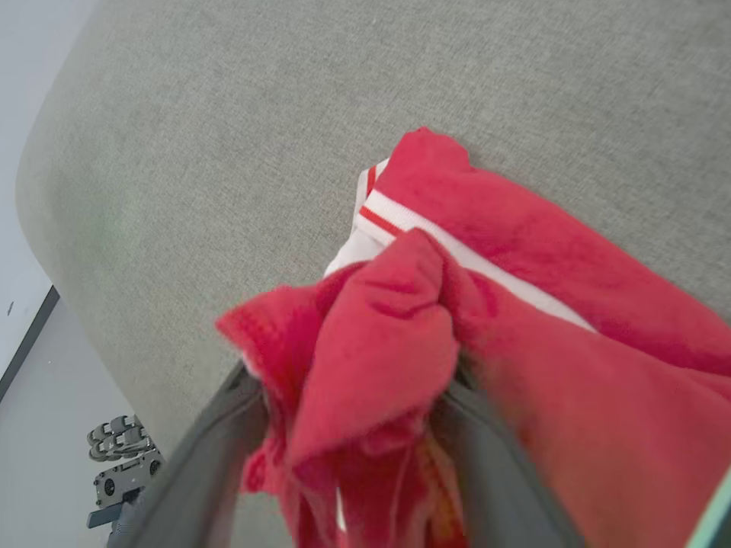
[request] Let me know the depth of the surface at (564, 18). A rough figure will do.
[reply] 0.16 m
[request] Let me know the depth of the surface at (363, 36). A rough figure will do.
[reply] 0.20 m
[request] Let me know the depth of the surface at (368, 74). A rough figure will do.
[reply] 0.19 m
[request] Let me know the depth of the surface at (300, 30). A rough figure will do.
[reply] 0.22 m
